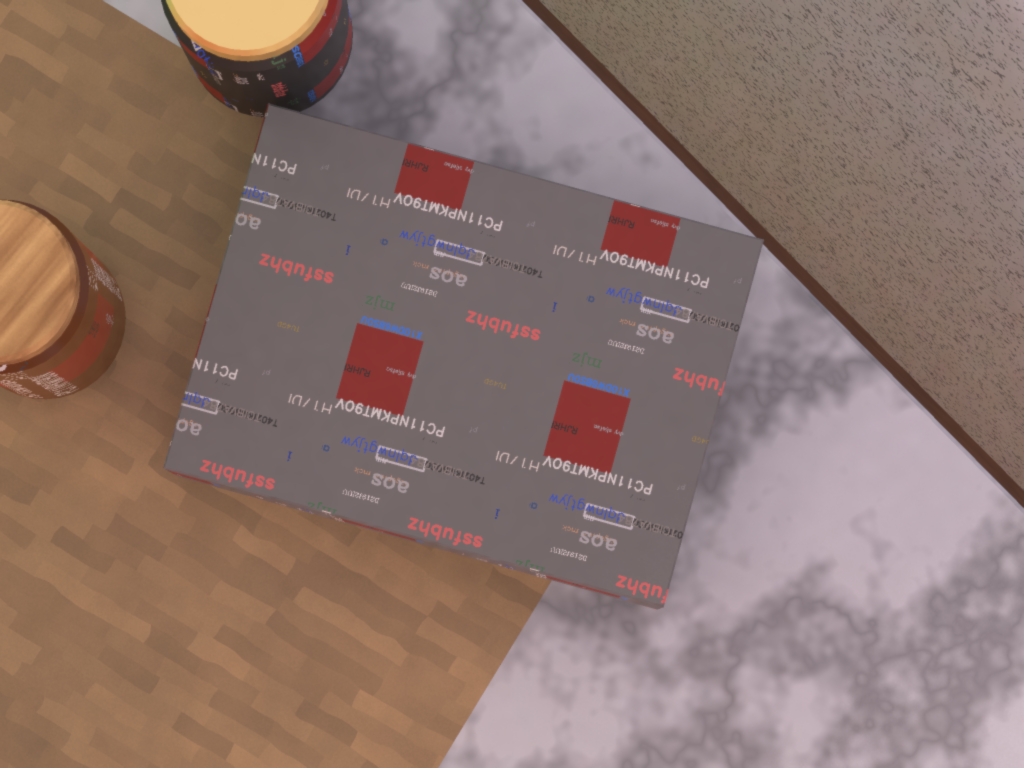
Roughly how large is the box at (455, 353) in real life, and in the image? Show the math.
Physical size ≈ 21.3 cm
Opposite edges: (215, 287), (712, 425)
Apparent size = √((712 − 215)² + (425 − 287)²) = 516 px
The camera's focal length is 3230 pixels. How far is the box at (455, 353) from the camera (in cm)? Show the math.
Depth = focal length × physical size / apparent size = 3230 × 21.3 / 516 = 133.3 cm
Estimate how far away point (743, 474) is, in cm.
138.8
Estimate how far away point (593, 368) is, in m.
1.331
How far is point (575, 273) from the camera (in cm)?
133.4
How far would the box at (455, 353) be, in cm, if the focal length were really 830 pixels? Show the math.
Depth = focal length × physical size / apparent size = 830 × 21.3 / 516 = 34.3 cm
